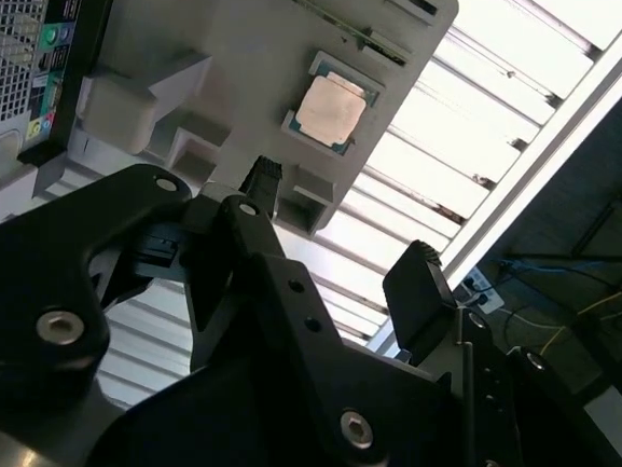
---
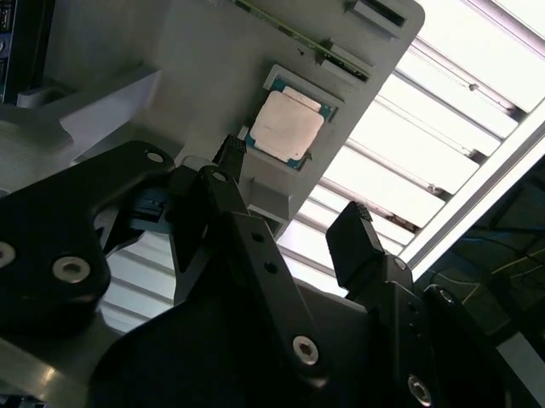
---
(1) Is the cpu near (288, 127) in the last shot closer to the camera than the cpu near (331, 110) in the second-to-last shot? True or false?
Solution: True.
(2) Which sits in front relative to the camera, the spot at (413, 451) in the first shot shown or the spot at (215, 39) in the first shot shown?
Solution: spot at (413, 451) in the first shot shown
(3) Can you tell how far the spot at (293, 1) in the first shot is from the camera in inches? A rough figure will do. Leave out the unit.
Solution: 12
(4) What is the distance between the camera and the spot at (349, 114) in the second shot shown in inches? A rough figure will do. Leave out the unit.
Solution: 10
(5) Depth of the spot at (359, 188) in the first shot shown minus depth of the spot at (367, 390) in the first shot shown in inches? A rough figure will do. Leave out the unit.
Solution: 12
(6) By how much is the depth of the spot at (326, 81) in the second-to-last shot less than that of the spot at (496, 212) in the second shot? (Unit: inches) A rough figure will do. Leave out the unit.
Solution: 34
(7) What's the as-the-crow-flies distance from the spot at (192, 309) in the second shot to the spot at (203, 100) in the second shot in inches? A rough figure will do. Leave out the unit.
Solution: 8
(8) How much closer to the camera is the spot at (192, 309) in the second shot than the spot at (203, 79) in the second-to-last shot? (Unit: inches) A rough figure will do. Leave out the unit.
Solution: 10
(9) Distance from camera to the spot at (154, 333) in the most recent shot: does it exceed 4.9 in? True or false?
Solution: False.
